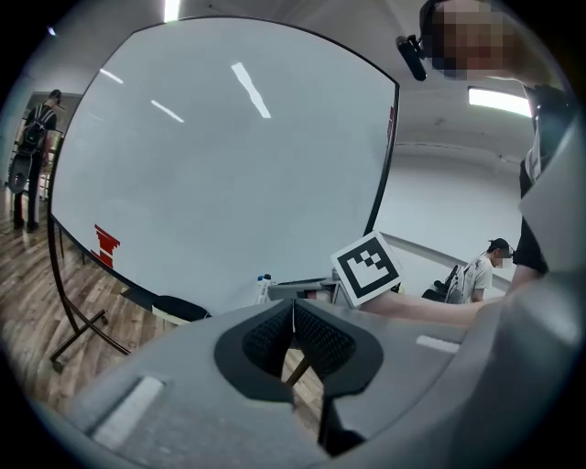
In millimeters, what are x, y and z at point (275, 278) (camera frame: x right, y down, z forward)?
(-39, 104, 294)

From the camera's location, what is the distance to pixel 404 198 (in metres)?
2.148

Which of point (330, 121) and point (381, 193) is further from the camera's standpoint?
point (381, 193)

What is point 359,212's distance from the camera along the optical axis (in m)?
0.311

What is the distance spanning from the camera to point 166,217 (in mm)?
227

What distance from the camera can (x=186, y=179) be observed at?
225 millimetres

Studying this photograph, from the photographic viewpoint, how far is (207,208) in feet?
0.799

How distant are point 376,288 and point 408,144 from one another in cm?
311.5

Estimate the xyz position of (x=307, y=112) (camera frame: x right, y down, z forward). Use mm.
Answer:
(32, -267, 249)

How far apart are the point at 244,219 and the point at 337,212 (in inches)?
7.81

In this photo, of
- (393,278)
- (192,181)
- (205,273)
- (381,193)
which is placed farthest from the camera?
(381,193)

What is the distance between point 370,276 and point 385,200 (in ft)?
9.792

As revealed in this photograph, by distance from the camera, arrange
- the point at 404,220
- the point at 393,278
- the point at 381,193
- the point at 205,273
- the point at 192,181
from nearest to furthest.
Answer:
the point at 393,278
the point at 192,181
the point at 205,273
the point at 381,193
the point at 404,220

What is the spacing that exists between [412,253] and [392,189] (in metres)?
1.295

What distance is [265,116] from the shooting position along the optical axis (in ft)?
0.769

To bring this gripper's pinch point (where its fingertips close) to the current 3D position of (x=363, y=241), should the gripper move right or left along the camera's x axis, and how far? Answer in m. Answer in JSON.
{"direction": "right", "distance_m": 0.072}

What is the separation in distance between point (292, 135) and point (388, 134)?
28.9 cm

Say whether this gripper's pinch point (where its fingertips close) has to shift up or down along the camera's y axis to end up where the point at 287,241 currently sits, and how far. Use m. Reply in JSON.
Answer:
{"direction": "up", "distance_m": 0.034}

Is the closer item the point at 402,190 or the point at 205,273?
the point at 205,273

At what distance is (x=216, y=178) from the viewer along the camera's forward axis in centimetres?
23.8

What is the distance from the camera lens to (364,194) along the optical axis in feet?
1.009

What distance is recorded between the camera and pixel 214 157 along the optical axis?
9.05 inches

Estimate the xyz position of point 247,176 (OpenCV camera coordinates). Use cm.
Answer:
(-8.7, -10.8, 25.0)

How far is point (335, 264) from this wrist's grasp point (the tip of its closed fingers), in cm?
6.1

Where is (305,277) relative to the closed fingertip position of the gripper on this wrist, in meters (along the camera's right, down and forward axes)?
(0.021, 0.051, 0.199)

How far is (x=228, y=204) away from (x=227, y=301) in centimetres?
21.7

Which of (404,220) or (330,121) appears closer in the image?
(330,121)
